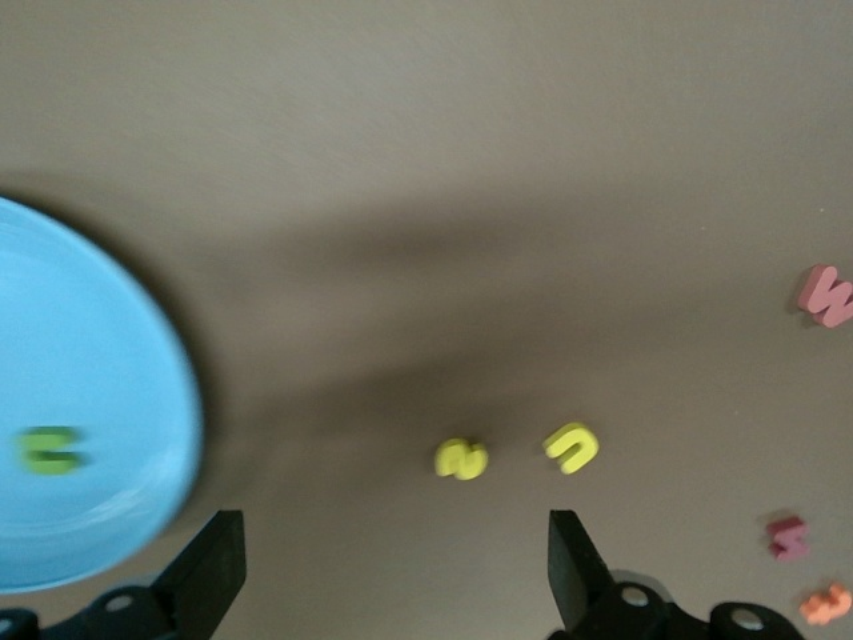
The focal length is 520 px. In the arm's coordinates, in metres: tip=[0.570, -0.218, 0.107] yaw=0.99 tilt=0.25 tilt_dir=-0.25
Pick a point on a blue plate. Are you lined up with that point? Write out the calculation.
Blue plate: pixel (99, 390)
Spot straight below the gripper: (392, 379)
Error right in the picture ≈ -0.141 m
Error up in the picture ≈ 0.005 m (measured parallel to the ground, though from here the point appears below the landing spot)
Picture right, in the arm's axes = (cos(yaw), sin(yaw)) = (cos(0.99), sin(0.99)) = (0.549, 0.836)
Picture up, in the arm's axes = (-sin(yaw), cos(yaw)) = (-0.836, 0.549)
Move = error right * picture right + error up * picture up = -0.141 * (0.549, 0.836) + 0.005 * (-0.836, 0.549) = (-0.082, -0.115) m
Target = tip + move = (0.570, -0.218) + (-0.082, -0.115) = (0.488, -0.333) m
Distance to move = sqrt((-0.082)^2 + (-0.115)^2) = 0.141 m
Lined up (within 0.02 m)? 0.141 >= 0.02, so no
